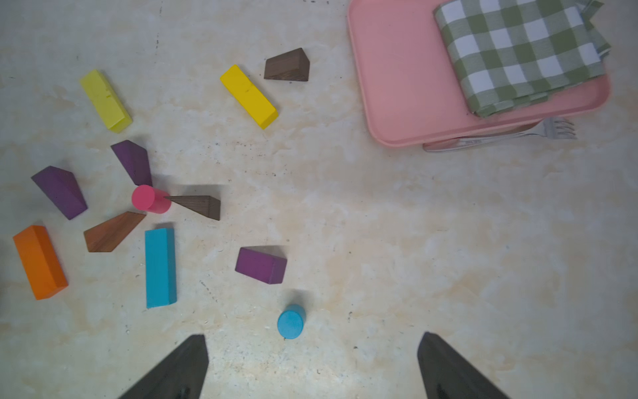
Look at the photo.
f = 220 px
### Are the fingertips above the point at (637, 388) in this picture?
Yes.

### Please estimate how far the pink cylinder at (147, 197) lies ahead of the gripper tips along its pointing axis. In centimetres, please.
In the gripper's forward direction, the gap from the tips to the pink cylinder at (147, 197) measures 18.9 centimetres.

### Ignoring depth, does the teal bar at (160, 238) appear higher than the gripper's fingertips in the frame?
Yes.

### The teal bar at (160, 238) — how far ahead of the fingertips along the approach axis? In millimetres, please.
The approach depth from the fingertips to the teal bar at (160, 238) is about 175 millimetres.

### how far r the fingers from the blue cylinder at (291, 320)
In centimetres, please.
The separation between the fingertips and the blue cylinder at (291, 320) measures 16.5 centimetres.

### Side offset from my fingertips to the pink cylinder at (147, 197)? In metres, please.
The left/right displacement of the pink cylinder at (147, 197) relative to the tool tip is 0.208 metres to the left.

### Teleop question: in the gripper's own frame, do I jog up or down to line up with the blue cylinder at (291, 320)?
To aim directly at the blue cylinder at (291, 320), the end effector must shift, in its own frame, down.

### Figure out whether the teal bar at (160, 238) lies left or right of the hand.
To bring the tool in line with the teal bar at (160, 238), nudge it left.

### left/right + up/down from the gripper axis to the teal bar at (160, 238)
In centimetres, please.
The in-plane displacement from the gripper axis to the teal bar at (160, 238) amounts to 19.7 centimetres to the left and 6.7 centimetres down.

